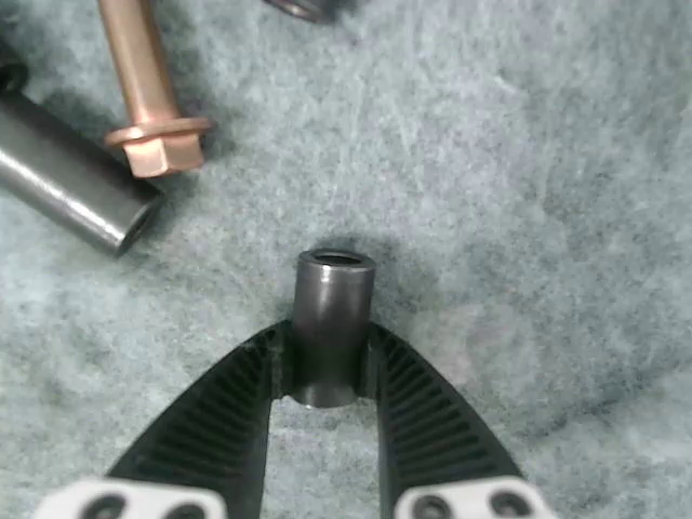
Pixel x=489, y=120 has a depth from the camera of 4.4 in.
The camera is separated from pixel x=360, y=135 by 4.4 in.
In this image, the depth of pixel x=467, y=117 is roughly 4.4 in.
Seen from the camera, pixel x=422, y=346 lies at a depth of 5.0 in.
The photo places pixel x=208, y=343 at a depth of 4.8 in.
